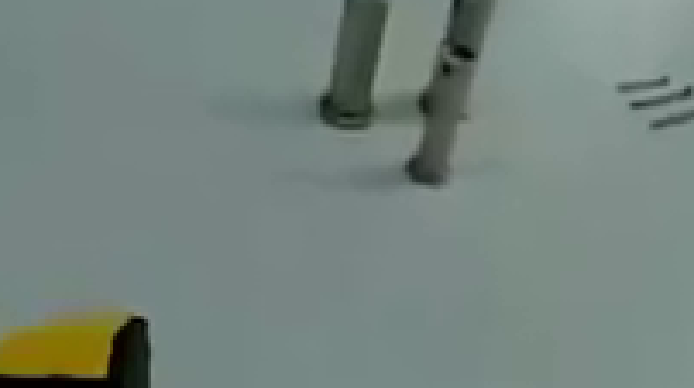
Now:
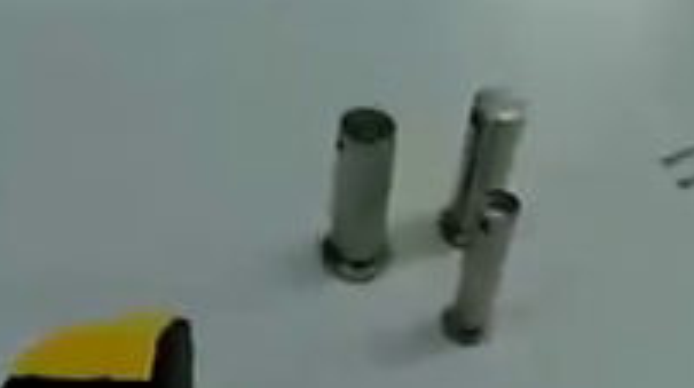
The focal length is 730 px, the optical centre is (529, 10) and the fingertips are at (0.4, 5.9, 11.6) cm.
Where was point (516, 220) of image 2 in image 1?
[472, 76]
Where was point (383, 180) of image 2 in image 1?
[374, 48]
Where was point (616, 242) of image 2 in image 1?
[568, 137]
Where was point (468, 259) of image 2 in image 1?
[431, 116]
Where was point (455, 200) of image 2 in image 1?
[432, 79]
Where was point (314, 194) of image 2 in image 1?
[317, 65]
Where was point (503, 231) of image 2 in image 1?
[460, 81]
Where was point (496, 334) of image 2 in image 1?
[452, 183]
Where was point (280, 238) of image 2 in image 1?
[279, 90]
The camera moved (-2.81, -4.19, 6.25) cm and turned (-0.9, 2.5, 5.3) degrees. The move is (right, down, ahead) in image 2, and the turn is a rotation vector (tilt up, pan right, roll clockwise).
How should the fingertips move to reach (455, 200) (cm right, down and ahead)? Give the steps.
In image 1: (432, 79)
Lens distortion: small
Corrected for the turn = (432, 79) rotated by (0.9, -2.5, -5.3) degrees = (406, 78)
Parallax in y = 78 - 200 = -122 px
Pixels from centre = 78 - 10 = 68 px
Depth = (focal length * move down - pixels from centre * move ahead) / parallax = (730 * (-4.19) - 68 * 6.25) / (-122) = (-3058.7 - 425) / (-122) = -3483.7 / (-122) = 28.6 cm
Right of the camera: about -3.0 cm
Down from the camera: about 7.7 cm
Offset = (right, down, depth) - fingertips = (-3.0, 7.7, 28.6) - (0.4, 5.9, 11.6) = (-3.4, 1.8, 17.0) cm
Is that point where the fingertips would close? no
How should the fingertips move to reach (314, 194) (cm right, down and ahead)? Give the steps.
In image 1: (317, 65)
Lens distortion: noticeable, but triangulation still works here
Corrected for the turn = (317, 65) rotated by (0.9, -2.5, -5.3) degrees = (288, 75)
Parallax in y = 75 - 194 = -119 px
Pixels from centre = 75 - 10 = 65 px
Depth = (focal length * move down - pixels from centre * move ahead) / parallax = (730 * (-4.19) - 65 * 6.25) / (-119) = (-3058.7 - 406.25) / (-119) = -3464.95 / (-119) = 29.1 cm
Right of the camera: about -9.1 cm
Down from the camera: about 7.8 cm
Offset = (right, down, depth) - fingertips = (-9.1, 7.8, 29.1) - (0.4, 5.9, 11.6) = (-9.5, 1.9, 17.5) cm
Is that point where the fingertips would close? no
